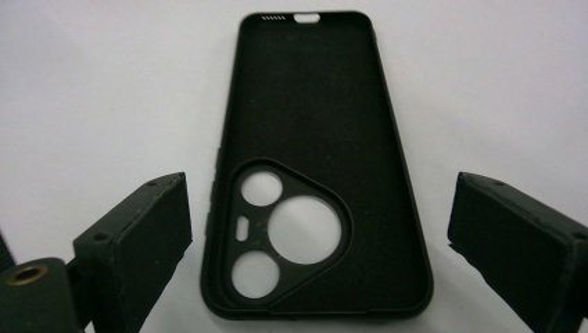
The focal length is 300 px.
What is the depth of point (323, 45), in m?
0.176
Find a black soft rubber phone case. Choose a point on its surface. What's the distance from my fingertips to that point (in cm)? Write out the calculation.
Where the fingertips would meet: pixel (316, 183), depth ≈ 11.2 cm
Black soft rubber phone case: pixel (311, 132), depth ≈ 14.4 cm
Ahead = object depth - fingertip depth = 14.4 - 11.2 = 3.2 cm
Right of the fingertips ≈ 0.0 cm
Down from the fingertips ≈ -2.3 cm
Distance = √(ahead² + right² + down²) = √(3.2² + 0.0² + (-2.3)²) = 3.9 cm
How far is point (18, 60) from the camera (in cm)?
17.8
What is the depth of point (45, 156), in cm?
14.3
